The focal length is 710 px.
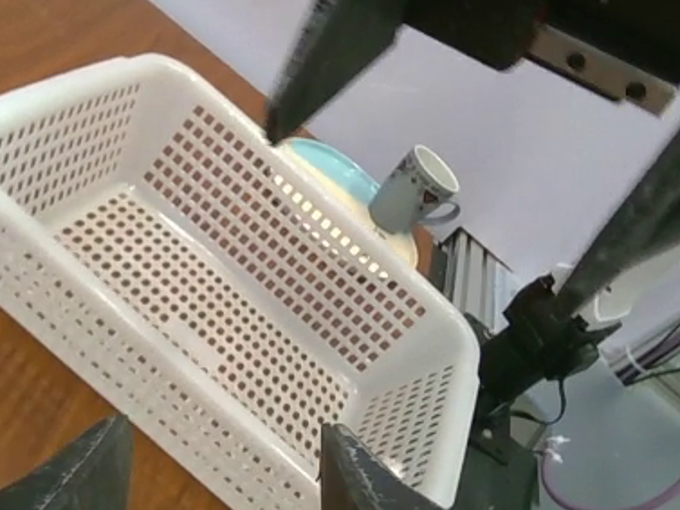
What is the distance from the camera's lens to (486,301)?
90.6 centimetres

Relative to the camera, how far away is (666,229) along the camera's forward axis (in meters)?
0.172

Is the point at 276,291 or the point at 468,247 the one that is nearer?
the point at 276,291

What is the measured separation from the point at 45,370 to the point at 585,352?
18.53 inches

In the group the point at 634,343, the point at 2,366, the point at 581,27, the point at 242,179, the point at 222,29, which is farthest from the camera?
the point at 634,343

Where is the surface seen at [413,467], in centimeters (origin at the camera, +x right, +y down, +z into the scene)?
(4.7, 13.8, 45.2)

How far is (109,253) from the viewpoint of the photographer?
1.681 ft

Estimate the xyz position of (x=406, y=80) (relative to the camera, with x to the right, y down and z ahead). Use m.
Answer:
(0.080, -0.215, 0.908)

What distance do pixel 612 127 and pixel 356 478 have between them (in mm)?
871

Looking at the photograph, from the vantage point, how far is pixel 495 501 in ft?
2.045

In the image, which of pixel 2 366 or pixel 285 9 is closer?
pixel 2 366

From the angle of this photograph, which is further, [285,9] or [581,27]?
[285,9]

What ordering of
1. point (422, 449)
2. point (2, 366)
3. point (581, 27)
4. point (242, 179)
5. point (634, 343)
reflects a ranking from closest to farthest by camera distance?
point (581, 27)
point (2, 366)
point (422, 449)
point (242, 179)
point (634, 343)

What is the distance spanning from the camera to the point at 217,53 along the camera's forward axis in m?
0.936

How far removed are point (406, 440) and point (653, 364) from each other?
64.0 centimetres

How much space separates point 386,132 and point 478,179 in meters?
0.136

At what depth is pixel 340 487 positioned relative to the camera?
11.2cm

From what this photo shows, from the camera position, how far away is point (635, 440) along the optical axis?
895mm

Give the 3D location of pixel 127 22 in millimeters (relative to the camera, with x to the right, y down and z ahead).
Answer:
(-239, -260, 788)

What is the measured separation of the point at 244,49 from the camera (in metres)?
0.926

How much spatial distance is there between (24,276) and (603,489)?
0.642 meters

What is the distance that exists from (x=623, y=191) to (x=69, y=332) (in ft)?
2.477

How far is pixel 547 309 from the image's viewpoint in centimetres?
66.2
